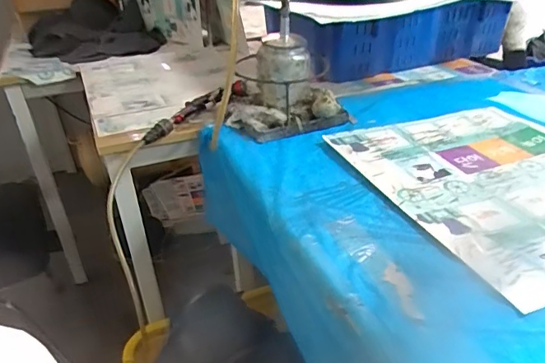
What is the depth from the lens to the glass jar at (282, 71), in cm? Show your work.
Edge pixels: (279, 33), (279, 109)
Real span across the line of sight: about 15.0 cm
Span in pixels = 109 - 33 = 76 px
Focal length: about 460 px
Depth = focal length * real span / span in pixels = 460 * 15.0 / 76 = 90.8 cm
